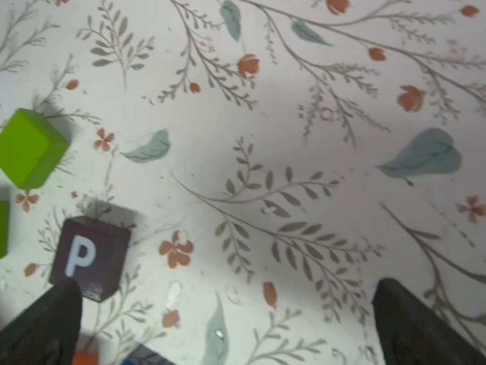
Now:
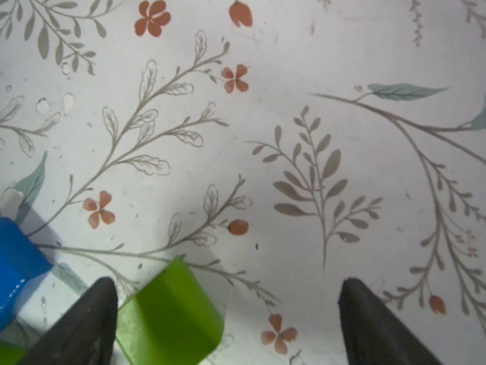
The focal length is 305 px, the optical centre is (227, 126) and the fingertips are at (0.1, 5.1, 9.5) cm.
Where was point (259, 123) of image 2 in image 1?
[78, 18]
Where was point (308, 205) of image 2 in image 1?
[112, 56]
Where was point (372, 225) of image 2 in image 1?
[150, 54]
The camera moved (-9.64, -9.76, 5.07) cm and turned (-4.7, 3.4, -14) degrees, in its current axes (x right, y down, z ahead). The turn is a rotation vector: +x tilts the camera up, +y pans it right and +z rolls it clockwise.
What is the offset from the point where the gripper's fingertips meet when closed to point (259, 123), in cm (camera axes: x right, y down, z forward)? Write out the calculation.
Same point in image 1: (78, 18)
Lens distortion: small
Without the rotation = (78, 18) rotated by (4.7, -3.4, 14) degrees = (85, -53)
Parallax in y = -53 − 123 = -176 px
Pixels from centre = -53 − 126 = -179 px
Depth = (focal length × move down − pixels from centre × move ahead) ÷ parallax = (305 × (-9.76) − (-179) × 5.07) ÷ (-176) = (-2976.8 − (-907.53)) ÷ (-176) = -2069.27 ÷ (-176) = 11.8 cm
Right of the camera = (x − centre x) × depth ÷ focal length = (259 − 227) × 11.8 ÷ 305 = 1.2 cm
Down from the camera = (y − centre y) × depth ÷ focal length = (123 − 126) × 11.8 ÷ 305 = -0.1 cm
From the fingertips = (right, down, depth) − fingertips = (1.2, -0.1, 11.8) − (0.1, 5.1, 9.5) = (1.1, -5.2, 2.3) cm
Between the fingers? no
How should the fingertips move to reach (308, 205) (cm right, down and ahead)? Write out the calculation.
Same point in image 1: (112, 56)
Lens distortion: small
Without the rotation = (112, 56) rotated by (4.7, -3.4, 14) degrees = (112, -2)
Parallax in y = -2 − 205 = -207 px
Pixels from centre = -2 − 126 = -128 px
Depth = (focal length × move down − pixels from centre × move ahead) ÷ parallax = (305 × (-9.76) − (-128) × 5.07) ÷ (-207) = (-2976.8 − (-648.96)) ÷ (-207) = -2327.84 ÷ (-207) = 11.2 cm
Right of the camera ≈ 3.0 cm
Down from the camera ≈ 2.7 cm
From the fingertips = (right, down, depth) − fingertips = (3.0, 2.7, 11.2) − (0.1, 5.1, 9.5) = (2.9, -2.4, 1.7) cm
Between the fingers? no
